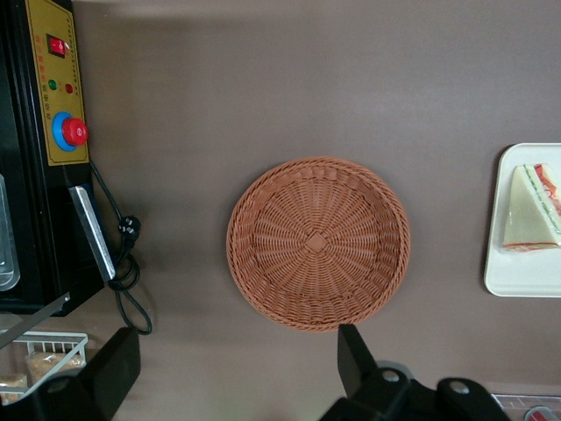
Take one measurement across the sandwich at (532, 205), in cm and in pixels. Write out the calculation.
Physical span ≈ 14.1 cm
Edge pixels: (532, 165), (532, 249)
Span in pixels = 249 − 165 = 84 px
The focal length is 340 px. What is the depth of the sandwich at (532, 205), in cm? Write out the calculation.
Distance = focal length × physical span ÷ span in pixels = 340 × 14.1 ÷ 84 = 57.1 cm
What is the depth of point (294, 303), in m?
0.60
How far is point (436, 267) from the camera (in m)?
0.60
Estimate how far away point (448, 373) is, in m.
0.64
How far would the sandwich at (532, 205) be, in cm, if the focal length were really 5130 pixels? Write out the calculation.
Distance = focal length × physical span ÷ span in pixels = 5130 × 14.1 ÷ 84 = 861.1 cm
